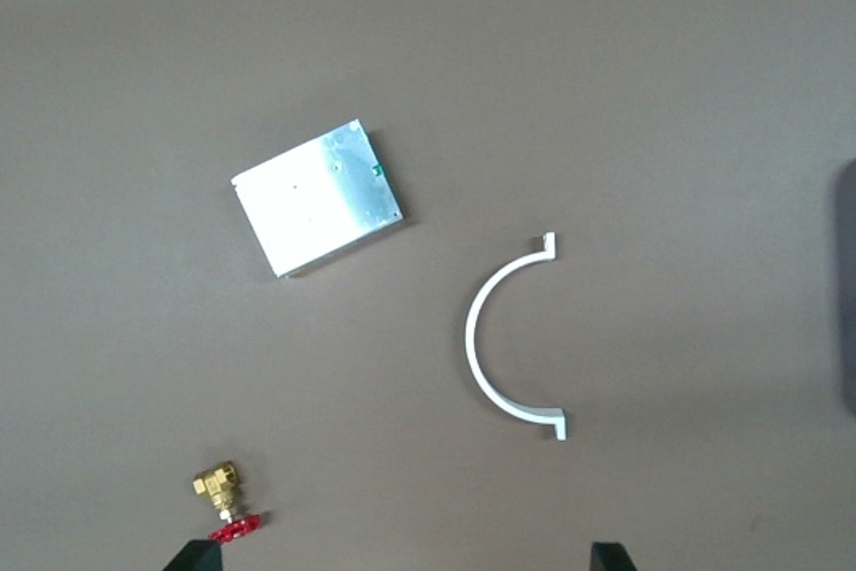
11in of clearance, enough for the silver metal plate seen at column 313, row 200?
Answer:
yes
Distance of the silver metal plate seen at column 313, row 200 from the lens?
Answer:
573mm from the camera.
